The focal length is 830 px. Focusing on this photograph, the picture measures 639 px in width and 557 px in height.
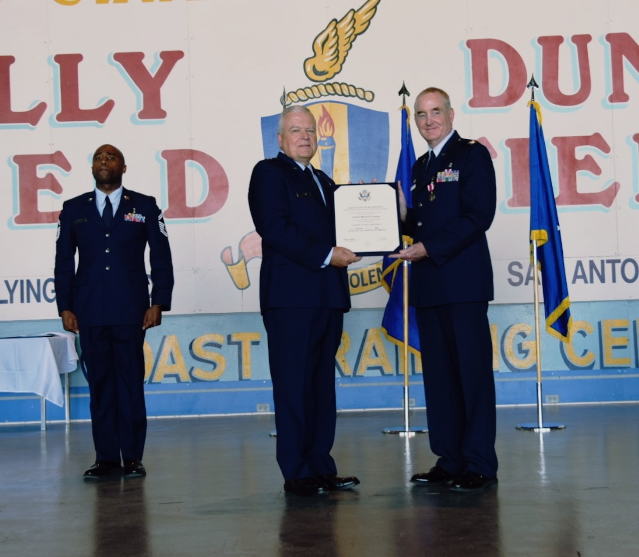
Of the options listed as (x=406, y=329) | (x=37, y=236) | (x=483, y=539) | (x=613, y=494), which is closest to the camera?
(x=483, y=539)

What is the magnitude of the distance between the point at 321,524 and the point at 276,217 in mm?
1191

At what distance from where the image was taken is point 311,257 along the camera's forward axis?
3166 mm

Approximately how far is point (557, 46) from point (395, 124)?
1463 millimetres

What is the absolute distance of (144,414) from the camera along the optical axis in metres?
4.00

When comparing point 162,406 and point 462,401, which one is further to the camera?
point 162,406

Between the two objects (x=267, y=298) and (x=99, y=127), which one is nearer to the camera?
(x=267, y=298)

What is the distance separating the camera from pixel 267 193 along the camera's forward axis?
327 cm

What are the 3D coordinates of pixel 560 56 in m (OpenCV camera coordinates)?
(1.95, -1.80, 6.71)

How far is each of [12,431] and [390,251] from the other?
397 centimetres

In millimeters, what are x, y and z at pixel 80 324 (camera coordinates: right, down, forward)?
(-1146, 223, 3973)

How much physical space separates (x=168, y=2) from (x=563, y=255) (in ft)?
12.3

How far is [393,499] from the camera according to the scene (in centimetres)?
304

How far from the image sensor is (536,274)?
5.64 metres

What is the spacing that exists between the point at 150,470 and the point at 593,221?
167 inches

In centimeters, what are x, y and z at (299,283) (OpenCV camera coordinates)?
(-8, 2, 324)

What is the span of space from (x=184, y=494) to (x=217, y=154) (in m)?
3.91

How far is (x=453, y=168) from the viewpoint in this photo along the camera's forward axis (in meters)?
3.38

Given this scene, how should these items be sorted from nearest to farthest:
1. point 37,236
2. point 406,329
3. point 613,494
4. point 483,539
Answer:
point 483,539
point 613,494
point 406,329
point 37,236

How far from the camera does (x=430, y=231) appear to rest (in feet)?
11.2

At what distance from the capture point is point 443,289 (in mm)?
3326

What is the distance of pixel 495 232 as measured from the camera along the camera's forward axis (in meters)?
6.62

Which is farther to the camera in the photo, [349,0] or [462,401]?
[349,0]
